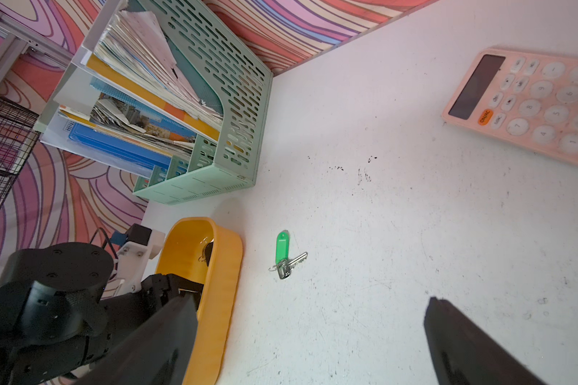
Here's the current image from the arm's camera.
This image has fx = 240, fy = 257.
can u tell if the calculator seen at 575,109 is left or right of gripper right
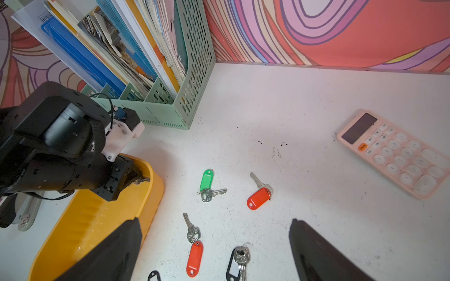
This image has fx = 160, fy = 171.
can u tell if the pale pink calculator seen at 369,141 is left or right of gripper right
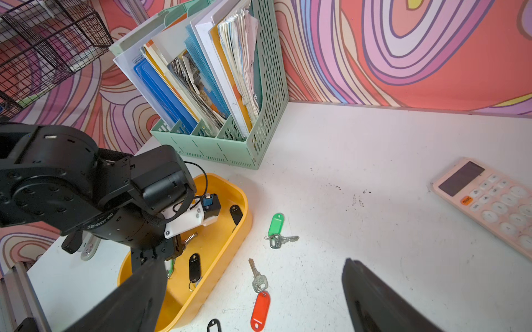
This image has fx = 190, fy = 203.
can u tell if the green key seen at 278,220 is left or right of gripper right
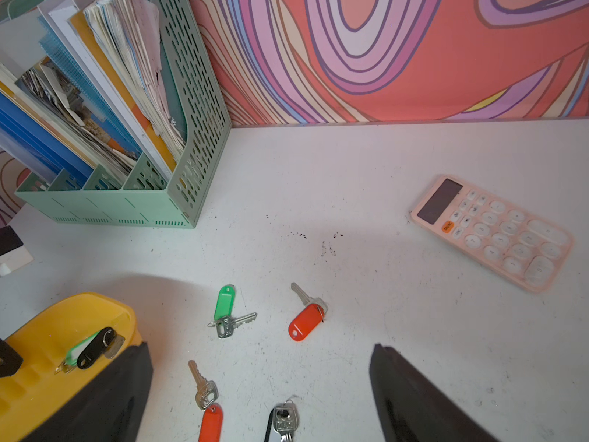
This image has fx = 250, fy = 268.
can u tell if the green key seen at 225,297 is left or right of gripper left
